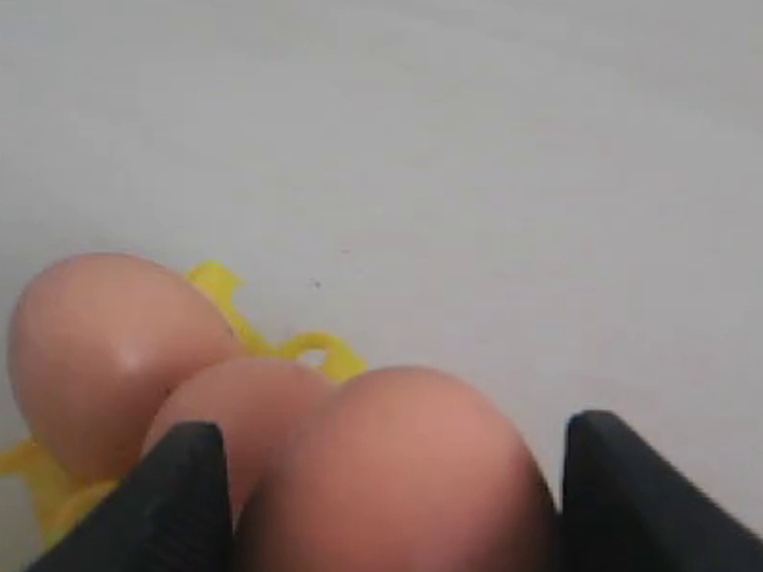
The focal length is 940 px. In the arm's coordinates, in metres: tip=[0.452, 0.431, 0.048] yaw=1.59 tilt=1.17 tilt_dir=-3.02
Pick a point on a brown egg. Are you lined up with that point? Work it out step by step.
Brown egg: pixel (393, 551)
Going straight down, the gripper lands at: (392, 489)
Offset right in the picture ~ 0.004 m
Offset up in the picture ~ -0.017 m
Picture right, in the arm's axes = (cos(yaw), sin(yaw)) = (cos(1.59), sin(1.59)) = (-0.019, 1.000)
Picture up, in the arm's axes = (-sin(yaw), cos(yaw)) = (-1.000, -0.019)
Move = offset right * picture right + offset up * picture up = 0.004 * (-0.019, 1.000) + (-0.017) * (-1.000, -0.019) = (0.017, 0.004) m
New position = tip + move = (0.452, 0.431) + (0.017, 0.004) = (0.469, 0.435) m
Length of the move = sqrt(0.017**2 + 0.004**2) = 0.017 m
Lined up (within 0.02 m)? 0.017 < 0.02, so yes
